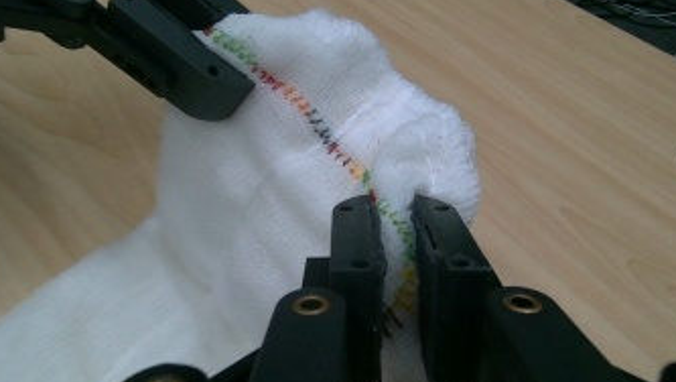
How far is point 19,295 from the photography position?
18.5 centimetres

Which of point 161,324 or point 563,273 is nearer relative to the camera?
point 161,324

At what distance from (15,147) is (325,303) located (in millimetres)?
238

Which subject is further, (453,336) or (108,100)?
(108,100)

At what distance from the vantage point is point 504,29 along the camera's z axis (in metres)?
0.321

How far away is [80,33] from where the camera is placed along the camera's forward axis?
0.381 feet

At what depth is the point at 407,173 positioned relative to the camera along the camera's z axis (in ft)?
0.307

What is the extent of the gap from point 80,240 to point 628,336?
0.803 feet

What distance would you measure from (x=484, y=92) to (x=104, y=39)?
0.223 meters

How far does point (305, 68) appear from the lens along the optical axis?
10.6cm

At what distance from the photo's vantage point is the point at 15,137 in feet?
0.779

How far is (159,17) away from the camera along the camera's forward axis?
0.385 ft

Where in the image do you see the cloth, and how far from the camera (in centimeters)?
(260, 210), 11.8 centimeters

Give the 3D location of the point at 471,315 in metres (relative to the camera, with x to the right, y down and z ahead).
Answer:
(0.022, 0.020, 0.071)

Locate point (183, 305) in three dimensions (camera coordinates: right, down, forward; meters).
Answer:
(-0.061, 0.046, 0.177)

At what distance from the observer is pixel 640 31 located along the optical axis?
1.762 m

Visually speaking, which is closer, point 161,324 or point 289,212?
point 289,212

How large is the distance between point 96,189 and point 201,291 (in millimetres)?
87
